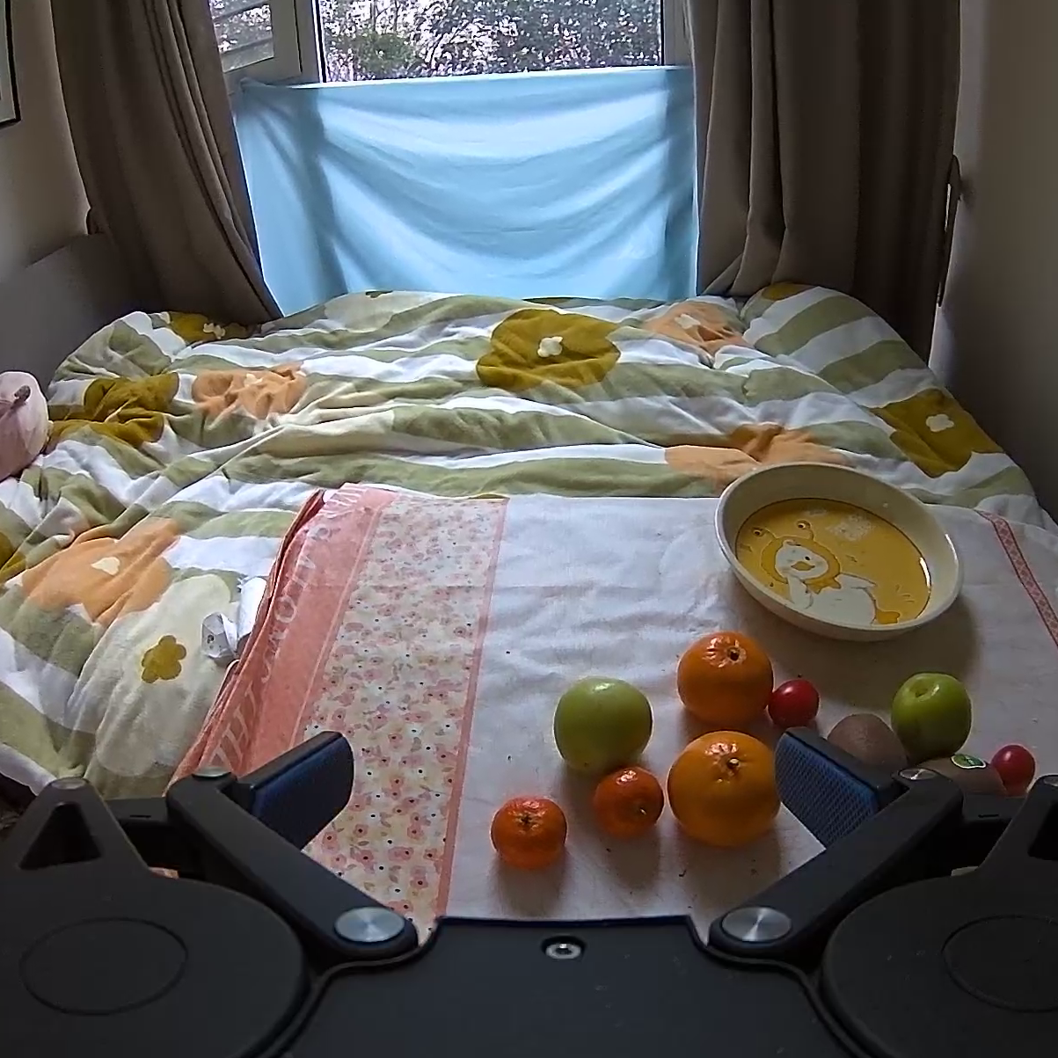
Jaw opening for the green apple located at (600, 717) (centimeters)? 5.4 centimetres.
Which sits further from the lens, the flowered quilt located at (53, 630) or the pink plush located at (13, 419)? The pink plush.
